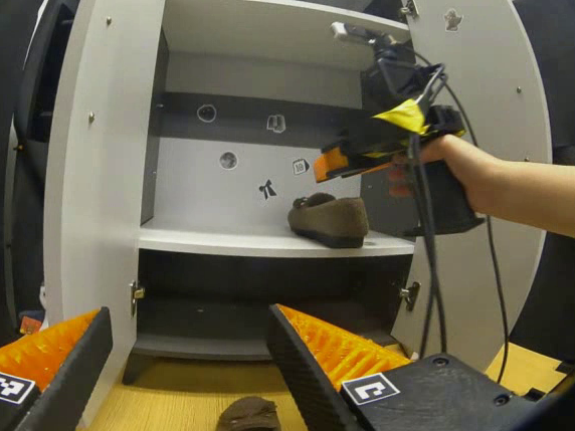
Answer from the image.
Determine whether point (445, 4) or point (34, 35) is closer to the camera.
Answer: Point (445, 4).
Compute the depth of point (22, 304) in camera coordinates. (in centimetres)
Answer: 86.1 centimeters.
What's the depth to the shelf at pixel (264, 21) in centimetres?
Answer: 52.4 centimeters.
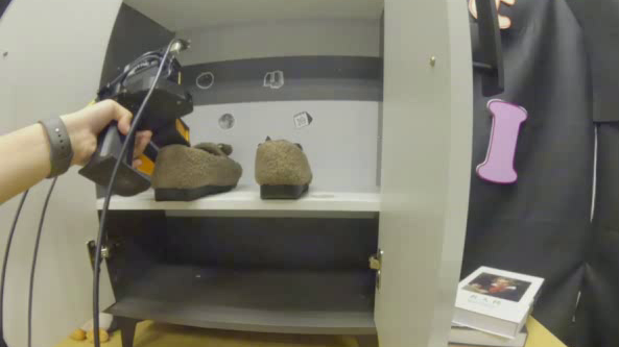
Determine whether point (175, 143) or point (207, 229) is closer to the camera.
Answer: Point (175, 143).
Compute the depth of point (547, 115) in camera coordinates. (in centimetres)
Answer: 86.4 centimeters.
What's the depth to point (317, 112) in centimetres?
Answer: 73.0 centimeters.
